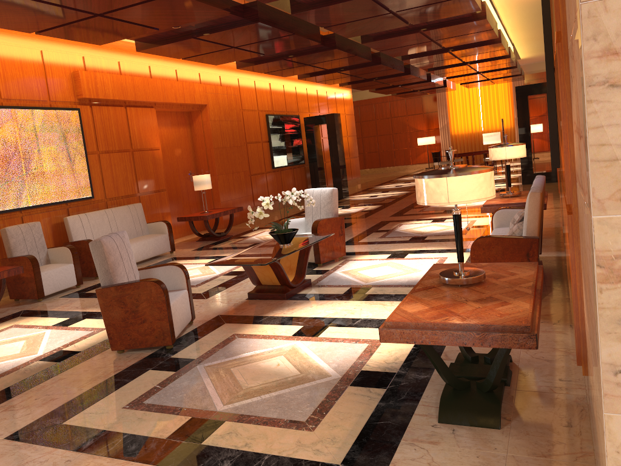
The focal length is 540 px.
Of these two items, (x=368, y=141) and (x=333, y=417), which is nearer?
(x=333, y=417)

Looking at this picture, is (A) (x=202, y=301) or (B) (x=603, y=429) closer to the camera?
(B) (x=603, y=429)

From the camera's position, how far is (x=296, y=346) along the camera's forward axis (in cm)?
415

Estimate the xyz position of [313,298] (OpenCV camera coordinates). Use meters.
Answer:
(0.03, 0.88, 5.47)

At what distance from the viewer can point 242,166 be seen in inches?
503

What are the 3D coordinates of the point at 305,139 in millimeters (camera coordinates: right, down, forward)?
(-158, -2198, 16494)

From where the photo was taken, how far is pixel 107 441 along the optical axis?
3.02 m

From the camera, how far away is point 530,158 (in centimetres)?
1364

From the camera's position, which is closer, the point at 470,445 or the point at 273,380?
the point at 470,445

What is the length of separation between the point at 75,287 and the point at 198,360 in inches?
160

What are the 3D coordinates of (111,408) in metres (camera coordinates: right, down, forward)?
(-1.28, 1.26, 3.45)

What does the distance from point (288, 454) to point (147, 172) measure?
8091mm

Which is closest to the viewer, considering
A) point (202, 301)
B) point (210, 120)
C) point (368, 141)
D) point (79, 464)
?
point (79, 464)

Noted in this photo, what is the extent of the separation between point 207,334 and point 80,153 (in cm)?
512

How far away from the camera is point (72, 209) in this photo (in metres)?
8.39

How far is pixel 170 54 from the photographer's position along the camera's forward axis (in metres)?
8.65

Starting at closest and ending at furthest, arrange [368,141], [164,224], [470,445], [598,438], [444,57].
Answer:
[598,438], [470,445], [164,224], [444,57], [368,141]

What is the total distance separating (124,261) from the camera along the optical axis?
4.66 m

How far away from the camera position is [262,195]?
1385cm

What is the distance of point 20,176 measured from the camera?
24.8 feet

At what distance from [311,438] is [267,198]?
3.47 meters

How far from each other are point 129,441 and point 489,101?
24.3 meters

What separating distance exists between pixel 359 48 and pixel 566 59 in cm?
906
